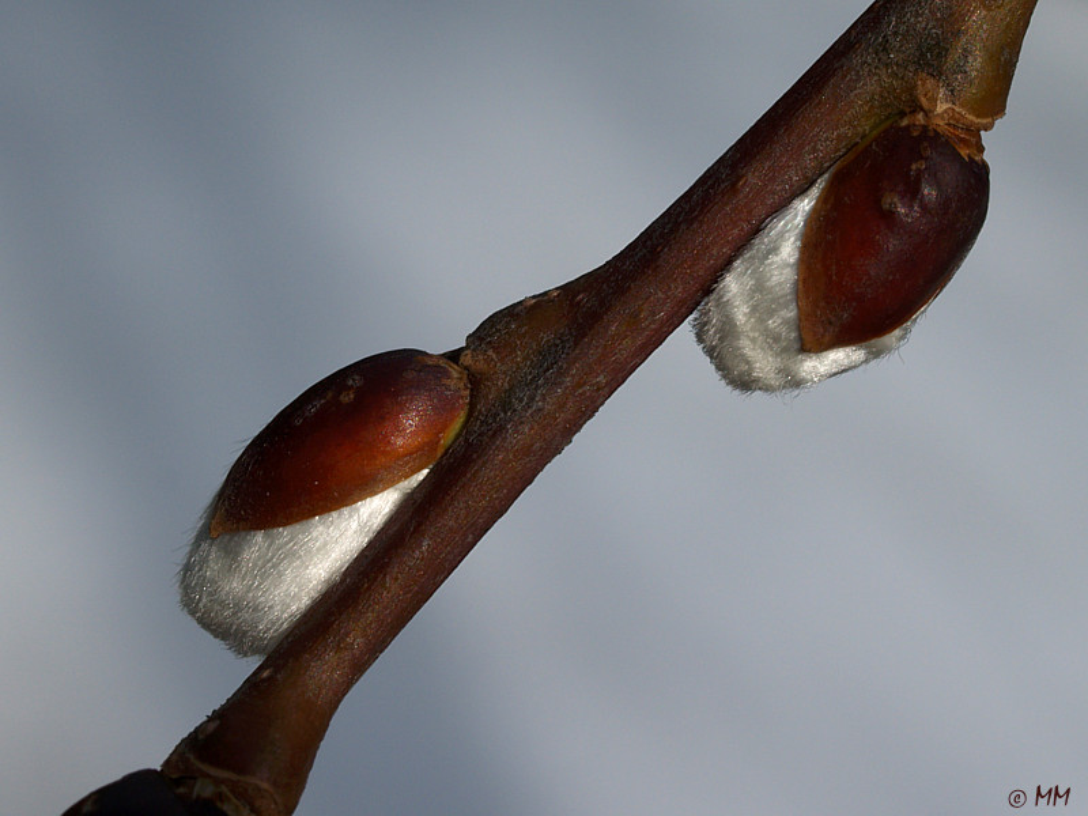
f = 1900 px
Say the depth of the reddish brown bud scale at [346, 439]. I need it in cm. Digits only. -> 6.0
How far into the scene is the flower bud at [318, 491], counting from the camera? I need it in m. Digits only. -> 0.061
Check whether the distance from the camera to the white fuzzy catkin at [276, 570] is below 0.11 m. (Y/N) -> Y
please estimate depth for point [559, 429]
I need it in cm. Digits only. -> 5.8
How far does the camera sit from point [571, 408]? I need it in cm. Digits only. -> 5.8
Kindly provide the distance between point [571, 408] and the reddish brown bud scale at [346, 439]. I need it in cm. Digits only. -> 0.7
